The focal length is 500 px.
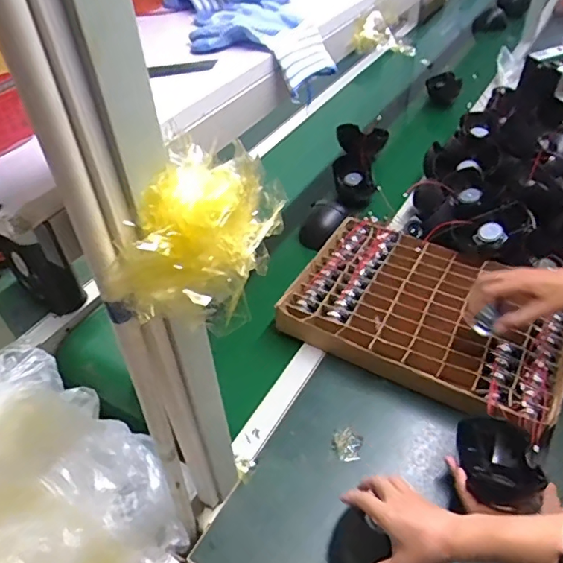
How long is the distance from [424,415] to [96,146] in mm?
637

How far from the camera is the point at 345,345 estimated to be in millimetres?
812

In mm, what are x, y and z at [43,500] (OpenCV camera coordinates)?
(-290, 267, 620)

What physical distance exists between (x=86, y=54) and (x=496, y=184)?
2.938 feet

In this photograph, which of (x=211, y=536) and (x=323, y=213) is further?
(x=323, y=213)

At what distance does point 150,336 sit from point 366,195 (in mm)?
823

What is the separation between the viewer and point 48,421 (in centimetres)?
70.7

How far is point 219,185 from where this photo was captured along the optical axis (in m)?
0.33

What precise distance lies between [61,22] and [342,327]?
64.5 cm

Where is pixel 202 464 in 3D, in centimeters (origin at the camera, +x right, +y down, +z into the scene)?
(-9.4, 21.9, 60.3)

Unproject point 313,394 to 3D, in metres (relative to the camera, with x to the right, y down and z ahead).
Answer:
(0.052, 0.181, 0.806)

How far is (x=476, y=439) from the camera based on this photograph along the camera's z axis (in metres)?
0.67

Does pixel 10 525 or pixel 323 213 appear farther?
pixel 323 213

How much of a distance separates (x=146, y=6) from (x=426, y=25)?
2.06m

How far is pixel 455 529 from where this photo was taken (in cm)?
49.7

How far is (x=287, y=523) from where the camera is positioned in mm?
673

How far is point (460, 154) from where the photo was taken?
3.749ft

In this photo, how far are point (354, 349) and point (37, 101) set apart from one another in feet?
2.04

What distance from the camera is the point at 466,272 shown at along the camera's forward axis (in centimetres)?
91.9

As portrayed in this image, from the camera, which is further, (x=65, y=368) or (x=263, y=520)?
(x=65, y=368)

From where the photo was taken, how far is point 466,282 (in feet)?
2.96

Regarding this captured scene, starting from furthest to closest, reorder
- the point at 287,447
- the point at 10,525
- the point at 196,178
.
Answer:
the point at 287,447
the point at 10,525
the point at 196,178

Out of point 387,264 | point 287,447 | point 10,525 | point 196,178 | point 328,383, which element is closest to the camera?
point 196,178
